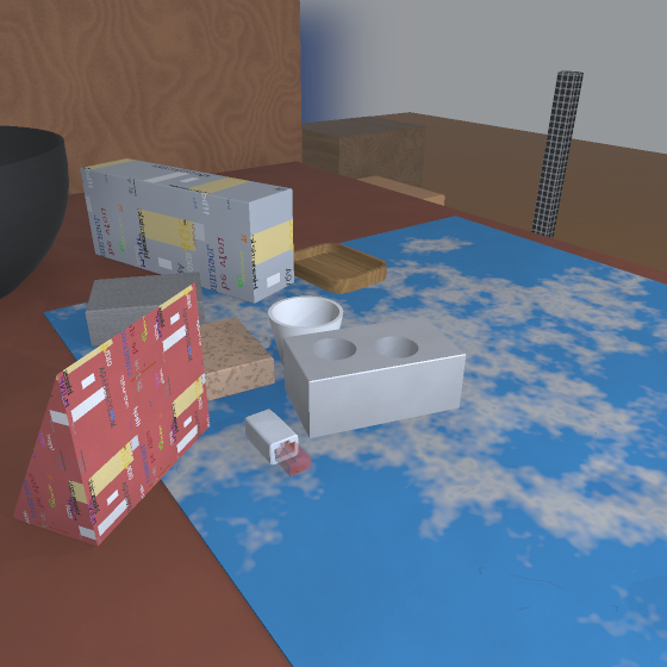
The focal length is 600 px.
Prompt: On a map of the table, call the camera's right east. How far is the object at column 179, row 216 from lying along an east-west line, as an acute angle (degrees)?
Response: 34°

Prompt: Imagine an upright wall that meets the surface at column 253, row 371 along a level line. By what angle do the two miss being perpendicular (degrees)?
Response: 89°

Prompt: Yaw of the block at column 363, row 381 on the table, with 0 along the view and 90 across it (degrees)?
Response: 70°

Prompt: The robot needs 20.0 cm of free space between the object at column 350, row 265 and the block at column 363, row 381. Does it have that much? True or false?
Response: false

